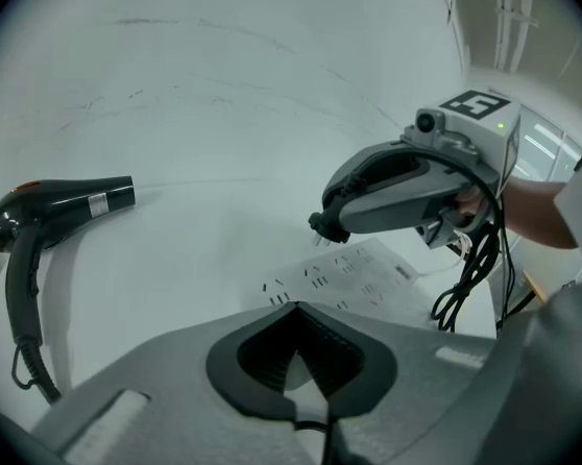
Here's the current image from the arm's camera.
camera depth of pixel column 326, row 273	154 mm
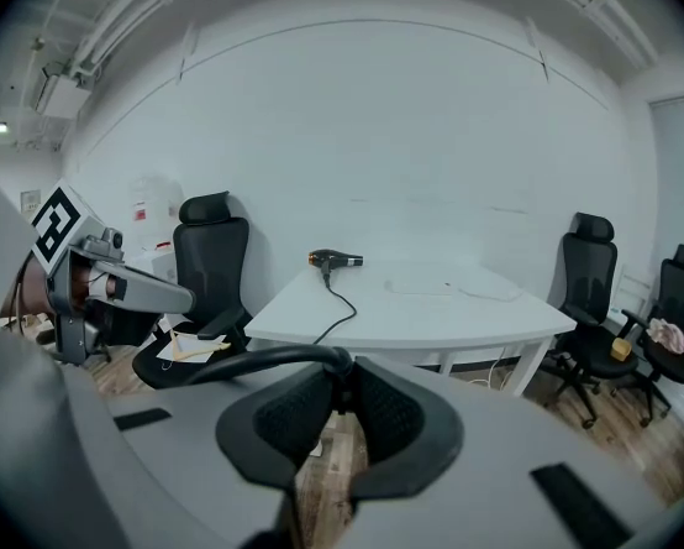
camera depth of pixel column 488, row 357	1054 mm
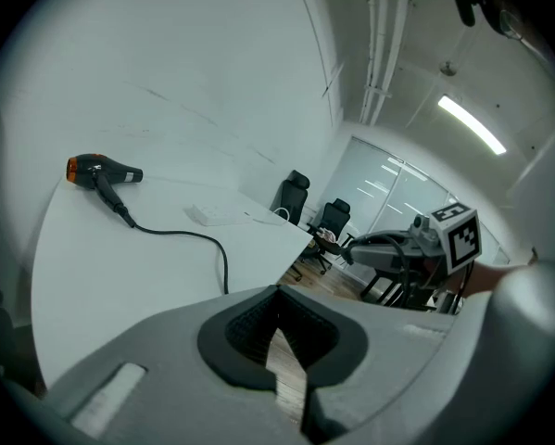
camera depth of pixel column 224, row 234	376 mm
